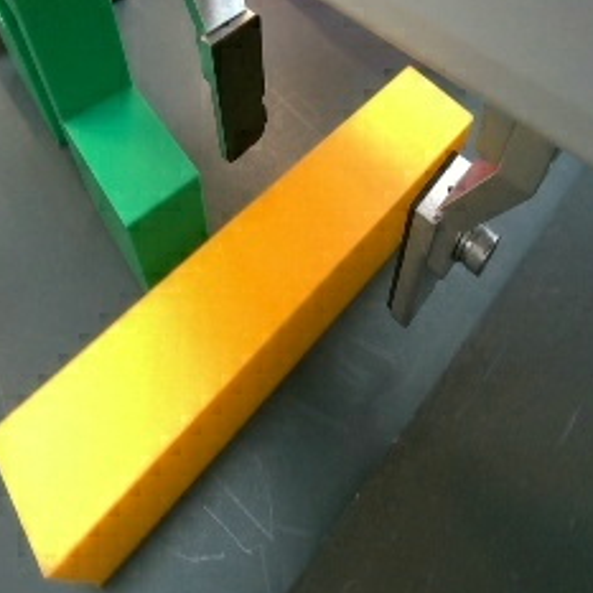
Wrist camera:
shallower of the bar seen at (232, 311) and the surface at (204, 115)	The bar seen at (232, 311)
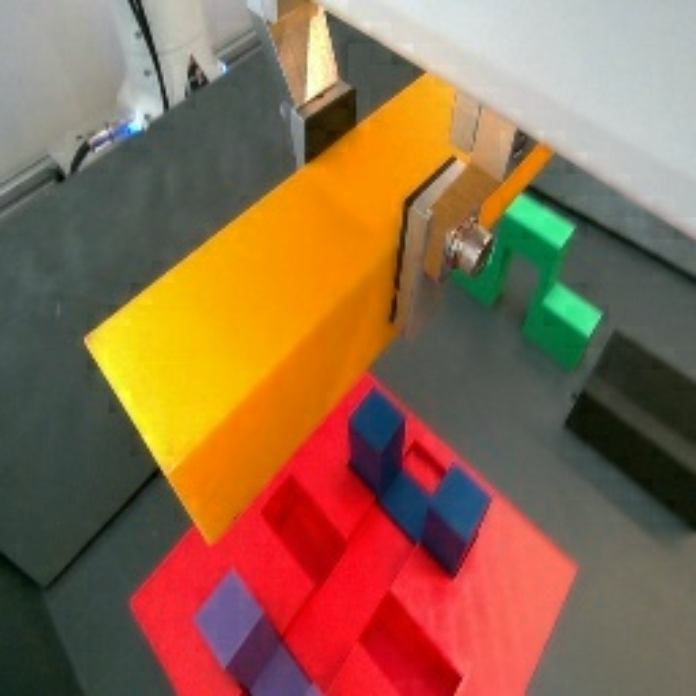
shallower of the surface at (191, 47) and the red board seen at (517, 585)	The red board seen at (517, 585)
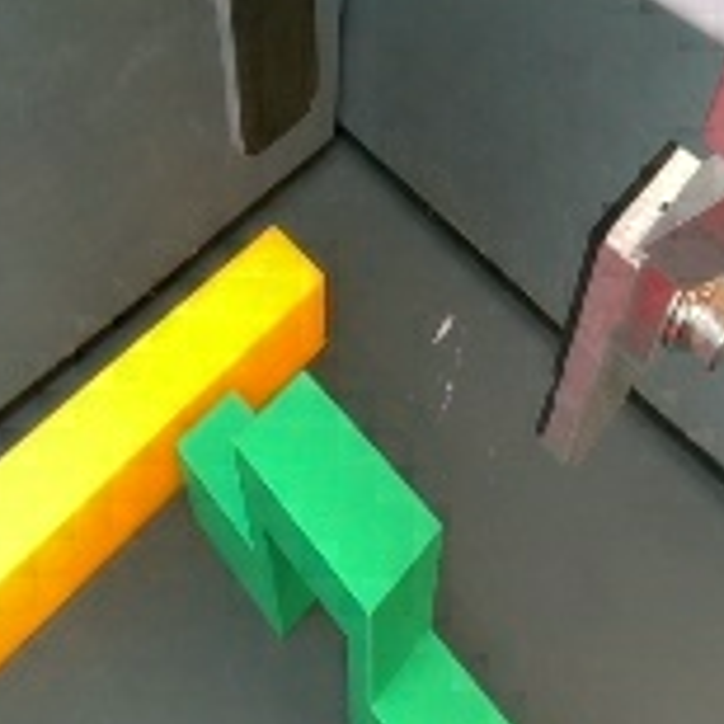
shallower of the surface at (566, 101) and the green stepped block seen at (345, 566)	The green stepped block seen at (345, 566)
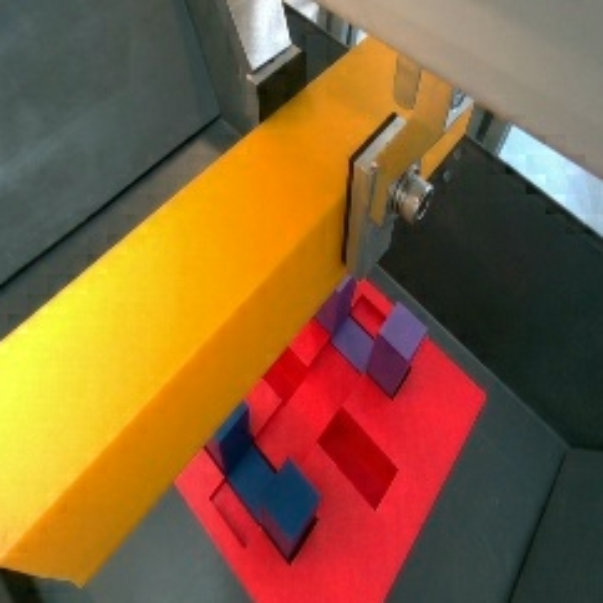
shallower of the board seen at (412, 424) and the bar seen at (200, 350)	The bar
